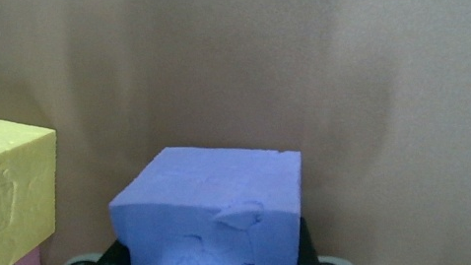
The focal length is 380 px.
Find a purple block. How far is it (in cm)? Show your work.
Position in the image: (206, 222)
Opposite edges: (121, 241), (298, 241)
Size in pixels = 298 − 121 = 177 px
Real size ≈ 5.7 cm
Depth = focal length × real size / size in pixels = 380 × 5.7 / 177 = 12.2 cm
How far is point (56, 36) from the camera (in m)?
0.182
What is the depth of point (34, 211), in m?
0.187
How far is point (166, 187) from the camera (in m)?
0.130
